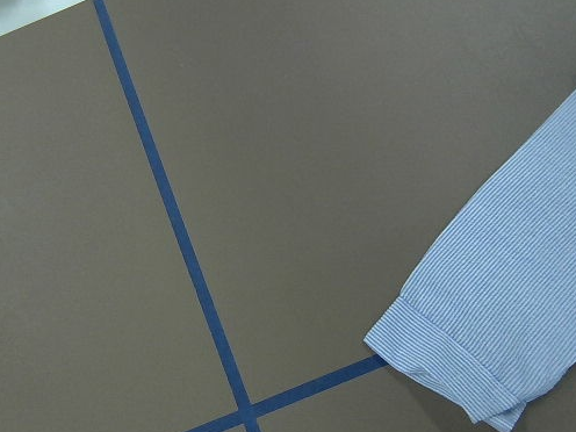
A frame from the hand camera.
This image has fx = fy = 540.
Q: Is it pixel (0, 31) or pixel (166, 220) that's farther from the camera?
A. pixel (166, 220) B. pixel (0, 31)
A: B
Q: I'd like the distance from the camera to pixel (90, 234).
A. 44.2 cm B. 22.2 cm C. 175.2 cm D. 88.0 cm
A: A
Q: Give me the range from the camera to pixel (58, 23).
A. 50.0 cm B. 84.6 cm
A: A
Q: I want to know how far pixel (508, 19) is from the camera.
A. 95.5 cm B. 47.3 cm C. 33.3 cm D. 67.2 cm
A: B
Q: Can you tell how far pixel (438, 247) is from the camera?
A. 61.2 cm B. 42.1 cm
A: B
Q: Give the 3D distance separating pixel (58, 23) and pixel (217, 72).
A. 30.9 cm B. 8.6 cm C. 16.3 cm
A: C
Q: From this vantage point, how far off is pixel (217, 72)?
A. 47.6 cm B. 22.6 cm C. 100.5 cm D. 212.0 cm
A: A
Q: Please estimate how far pixel (0, 31) lies from pixel (90, 234).
A. 33.9 cm B. 162.2 cm C. 74.1 cm
A: A
